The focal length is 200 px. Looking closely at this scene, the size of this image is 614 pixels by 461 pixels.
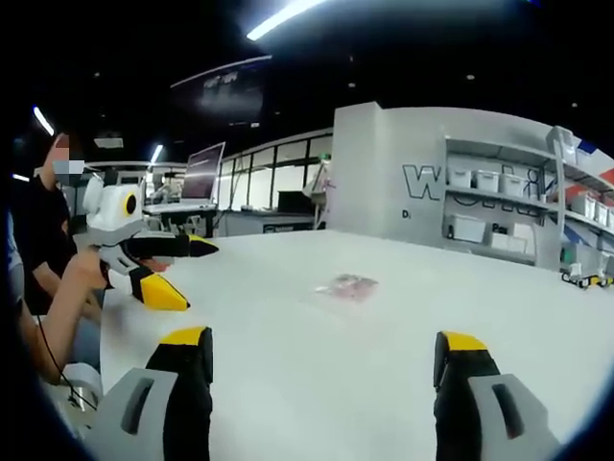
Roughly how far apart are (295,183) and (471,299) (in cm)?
445.3

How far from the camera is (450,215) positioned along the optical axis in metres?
2.146

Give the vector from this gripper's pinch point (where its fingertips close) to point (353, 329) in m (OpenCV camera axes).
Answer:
(0.035, 0.060, 0.116)

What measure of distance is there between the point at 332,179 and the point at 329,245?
2.560 meters

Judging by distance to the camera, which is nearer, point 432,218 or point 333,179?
point 432,218

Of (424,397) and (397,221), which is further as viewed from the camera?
(397,221)

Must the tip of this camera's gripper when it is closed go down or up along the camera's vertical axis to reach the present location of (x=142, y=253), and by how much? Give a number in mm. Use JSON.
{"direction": "up", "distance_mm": 38}

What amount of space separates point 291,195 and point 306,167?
775mm

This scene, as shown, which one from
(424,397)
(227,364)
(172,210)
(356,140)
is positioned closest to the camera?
(424,397)

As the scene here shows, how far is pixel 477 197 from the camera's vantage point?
81.55 inches

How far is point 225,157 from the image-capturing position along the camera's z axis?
537.8cm

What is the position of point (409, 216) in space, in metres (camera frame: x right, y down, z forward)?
(1.319, -0.343, 2.739)

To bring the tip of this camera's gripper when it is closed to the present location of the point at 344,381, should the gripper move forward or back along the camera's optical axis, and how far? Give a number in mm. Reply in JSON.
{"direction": "forward", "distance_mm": 25}

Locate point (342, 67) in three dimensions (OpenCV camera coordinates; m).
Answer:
(0.330, -2.368, 2.045)

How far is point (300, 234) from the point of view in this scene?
1082 mm

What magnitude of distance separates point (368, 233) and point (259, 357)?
286.9 centimetres

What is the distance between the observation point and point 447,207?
2380 millimetres

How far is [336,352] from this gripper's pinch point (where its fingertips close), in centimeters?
9.5

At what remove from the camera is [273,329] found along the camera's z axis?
0.750ft

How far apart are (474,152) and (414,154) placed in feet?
3.068

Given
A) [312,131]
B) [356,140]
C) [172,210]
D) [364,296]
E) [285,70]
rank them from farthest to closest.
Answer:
[312,131] → [356,140] → [285,70] → [172,210] → [364,296]

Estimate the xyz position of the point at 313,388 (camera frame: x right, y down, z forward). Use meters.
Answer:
(-0.004, 0.127, 0.142)

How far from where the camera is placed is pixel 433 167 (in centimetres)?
245.2

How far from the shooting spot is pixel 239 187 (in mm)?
5412

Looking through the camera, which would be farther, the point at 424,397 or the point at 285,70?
the point at 285,70

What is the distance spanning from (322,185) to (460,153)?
211.2cm

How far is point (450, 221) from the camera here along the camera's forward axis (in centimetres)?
214.3
